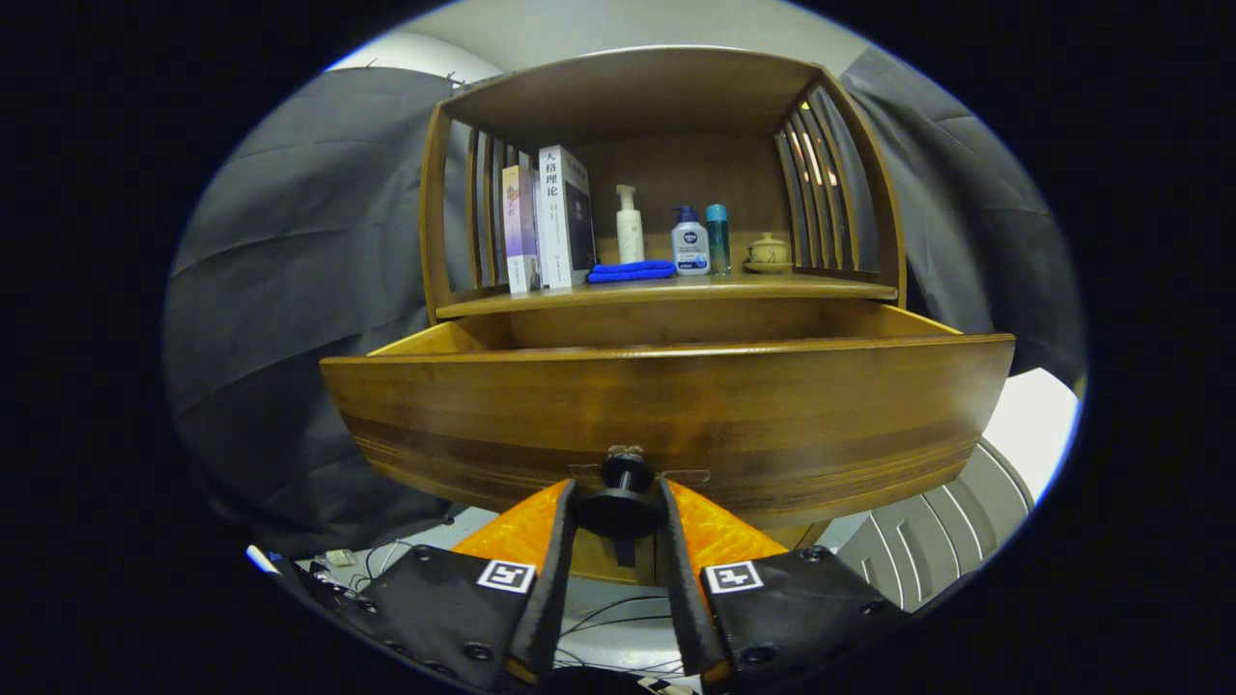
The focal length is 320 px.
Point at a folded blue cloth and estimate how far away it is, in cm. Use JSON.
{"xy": [633, 274], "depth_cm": 45.2}
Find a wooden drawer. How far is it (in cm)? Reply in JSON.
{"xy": [666, 405], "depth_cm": 14.1}
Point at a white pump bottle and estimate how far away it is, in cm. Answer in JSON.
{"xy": [629, 227], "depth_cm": 48.4}
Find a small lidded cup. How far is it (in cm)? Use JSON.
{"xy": [769, 253], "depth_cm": 46.1}
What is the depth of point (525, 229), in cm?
42.5
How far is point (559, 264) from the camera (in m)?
0.43
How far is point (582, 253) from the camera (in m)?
0.49
